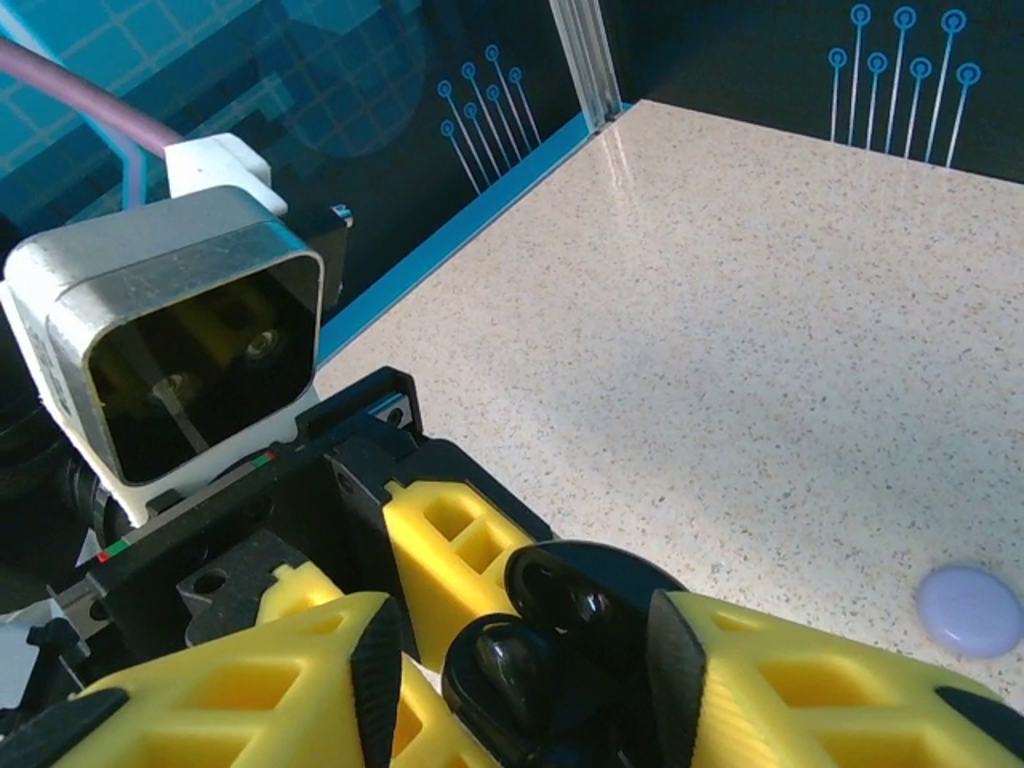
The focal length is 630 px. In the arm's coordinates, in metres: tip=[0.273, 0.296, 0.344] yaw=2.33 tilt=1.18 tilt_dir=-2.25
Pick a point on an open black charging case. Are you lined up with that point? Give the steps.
Open black charging case: pixel (596, 589)
Spot straight below the gripper: (534, 633)
Error right in the image ≈ 0.010 m
Error up in the image ≈ 0.007 m
Image right, in the arm's axes = (cos(yaw), sin(yaw)) = (cos(2.33), sin(2.33)) = (-0.688, 0.725)
Image up, in the arm's axes = (-sin(yaw), cos(yaw)) = (-0.725, -0.688)
Move = error right · image right + error up · image up = 0.010 · (-0.688, 0.725) + 0.007 · (-0.725, -0.688) = (-0.012, 0.002) m
Goal = tip + move = (0.273, 0.296) + (-0.012, 0.002) = (0.261, 0.298) m
Length of the move = √((-0.012)² + 0.002²) = 0.012 m
Lined up (within 0.02 m)? 0.012 < 0.02, so yes
